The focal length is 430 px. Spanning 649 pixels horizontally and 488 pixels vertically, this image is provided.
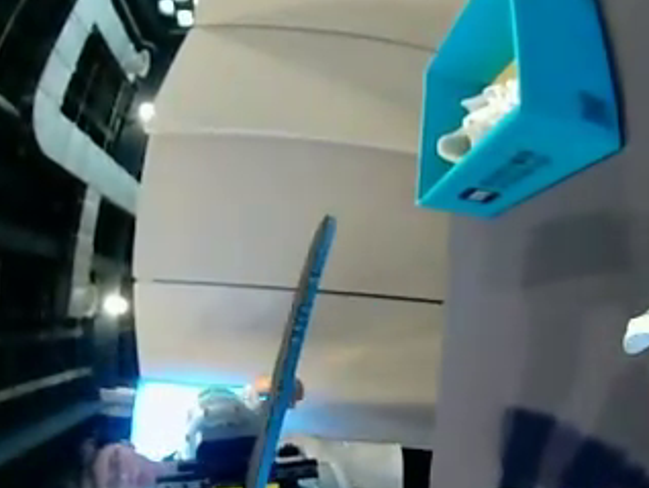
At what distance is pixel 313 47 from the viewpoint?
2.10 m

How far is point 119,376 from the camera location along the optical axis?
5248 mm

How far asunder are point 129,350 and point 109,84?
354.3 cm

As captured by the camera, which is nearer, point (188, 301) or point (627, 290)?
point (627, 290)

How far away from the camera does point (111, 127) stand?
201.20 inches

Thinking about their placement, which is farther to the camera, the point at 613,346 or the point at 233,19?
the point at 233,19

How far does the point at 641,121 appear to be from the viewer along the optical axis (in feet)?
1.21

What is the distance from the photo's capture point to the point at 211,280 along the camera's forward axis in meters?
1.94

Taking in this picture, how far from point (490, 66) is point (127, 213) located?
5549mm

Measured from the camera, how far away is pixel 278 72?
2.01 m

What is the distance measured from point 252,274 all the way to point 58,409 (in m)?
4.26

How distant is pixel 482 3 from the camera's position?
0.58 m

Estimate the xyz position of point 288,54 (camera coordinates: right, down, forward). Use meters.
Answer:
(-0.215, -0.985, 2.071)

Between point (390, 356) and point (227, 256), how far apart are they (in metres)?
0.90

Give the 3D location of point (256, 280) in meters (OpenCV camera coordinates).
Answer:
(-0.311, 0.158, 1.942)

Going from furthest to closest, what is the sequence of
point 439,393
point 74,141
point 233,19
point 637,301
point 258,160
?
point 74,141 → point 233,19 → point 258,160 → point 439,393 → point 637,301

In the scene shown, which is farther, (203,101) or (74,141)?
(74,141)

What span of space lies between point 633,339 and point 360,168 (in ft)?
5.83

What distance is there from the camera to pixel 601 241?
0.43 metres

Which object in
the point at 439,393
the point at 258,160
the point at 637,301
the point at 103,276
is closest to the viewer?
the point at 637,301

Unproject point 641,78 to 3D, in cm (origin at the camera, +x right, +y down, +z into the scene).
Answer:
(33.8, -21.6, 36.9)

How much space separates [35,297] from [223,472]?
5072 millimetres

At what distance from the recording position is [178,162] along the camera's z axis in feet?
6.25
